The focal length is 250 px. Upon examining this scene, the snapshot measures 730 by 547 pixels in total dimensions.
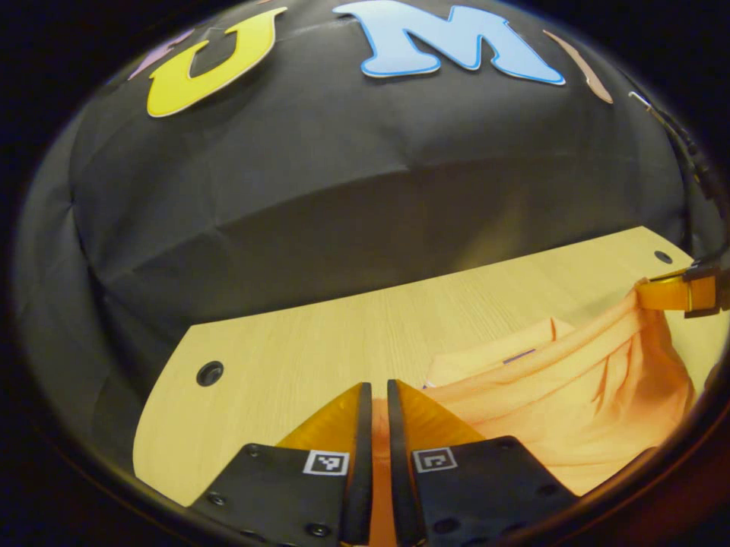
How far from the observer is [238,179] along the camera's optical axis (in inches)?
11.28

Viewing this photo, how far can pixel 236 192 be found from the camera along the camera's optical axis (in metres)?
0.295

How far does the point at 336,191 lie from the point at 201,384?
362 mm

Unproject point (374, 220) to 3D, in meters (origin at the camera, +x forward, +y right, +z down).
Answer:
(0.315, 0.012, -0.080)

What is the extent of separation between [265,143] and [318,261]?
209mm

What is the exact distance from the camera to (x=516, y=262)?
340 mm

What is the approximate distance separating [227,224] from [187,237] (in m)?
0.099

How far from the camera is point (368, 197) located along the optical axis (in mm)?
298

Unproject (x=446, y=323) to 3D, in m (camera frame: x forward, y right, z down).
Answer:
(0.273, 0.098, 0.067)

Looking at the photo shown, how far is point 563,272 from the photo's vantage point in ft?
0.936

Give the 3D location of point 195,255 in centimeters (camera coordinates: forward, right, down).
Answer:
(35.0, -29.6, -3.8)

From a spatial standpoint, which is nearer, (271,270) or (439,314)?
(439,314)

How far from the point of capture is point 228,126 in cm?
24.6

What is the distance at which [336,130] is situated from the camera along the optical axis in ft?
0.840

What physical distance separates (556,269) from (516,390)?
0.254 m

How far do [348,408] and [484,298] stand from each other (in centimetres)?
25.8

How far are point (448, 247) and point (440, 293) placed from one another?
78 mm

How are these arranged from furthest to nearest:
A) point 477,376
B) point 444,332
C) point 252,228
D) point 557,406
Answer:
point 252,228 > point 444,332 > point 477,376 > point 557,406

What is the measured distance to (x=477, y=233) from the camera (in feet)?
1.064

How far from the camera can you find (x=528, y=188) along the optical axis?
11.23 inches

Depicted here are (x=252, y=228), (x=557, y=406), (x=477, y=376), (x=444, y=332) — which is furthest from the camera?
(x=252, y=228)

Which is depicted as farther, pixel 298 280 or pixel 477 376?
pixel 298 280

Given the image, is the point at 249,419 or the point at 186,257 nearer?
the point at 249,419
